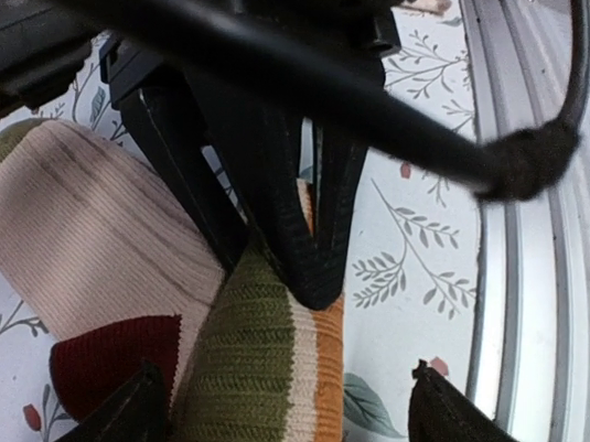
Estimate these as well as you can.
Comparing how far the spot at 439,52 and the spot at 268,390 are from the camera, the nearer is the spot at 268,390.
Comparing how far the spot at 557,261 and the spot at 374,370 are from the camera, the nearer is the spot at 374,370.
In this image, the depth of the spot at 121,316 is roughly 12.6 cm.
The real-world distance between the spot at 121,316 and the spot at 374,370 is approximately 9.4 cm.
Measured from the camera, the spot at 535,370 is 12.4 cm away.
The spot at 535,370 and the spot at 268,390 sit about 11.4 cm from each other.
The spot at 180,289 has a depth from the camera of 13.1 cm.
